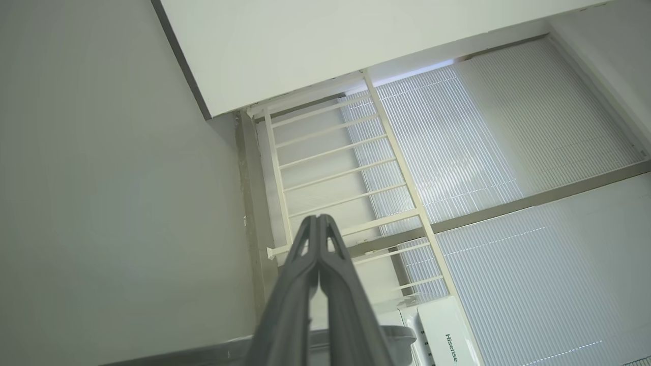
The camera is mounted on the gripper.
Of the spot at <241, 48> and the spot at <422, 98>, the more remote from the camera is the spot at <422, 98>.
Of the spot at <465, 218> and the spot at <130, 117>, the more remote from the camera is the spot at <465, 218>.
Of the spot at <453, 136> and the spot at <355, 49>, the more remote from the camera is the spot at <453, 136>.
